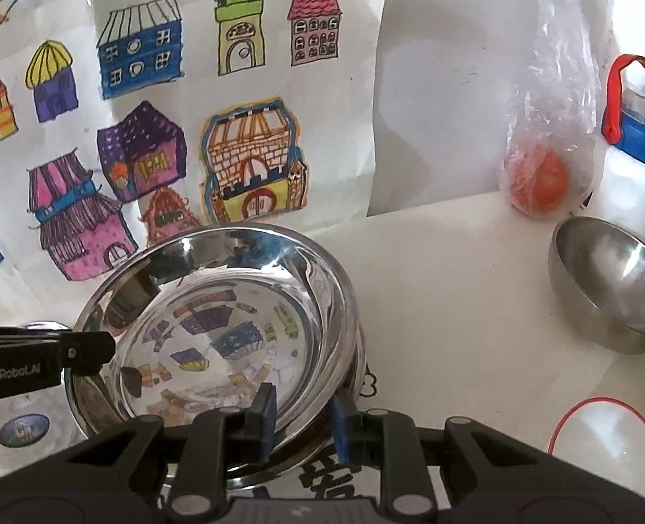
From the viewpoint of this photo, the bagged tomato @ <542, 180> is 30.1 cm away.
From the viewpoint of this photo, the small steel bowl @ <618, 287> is 23.4 cm away.
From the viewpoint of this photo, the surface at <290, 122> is 26.3 cm away.
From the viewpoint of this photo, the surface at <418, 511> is 5.0 cm away.
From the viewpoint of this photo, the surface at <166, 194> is 25.7 cm away.
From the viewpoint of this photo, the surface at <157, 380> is 18.0 cm away.
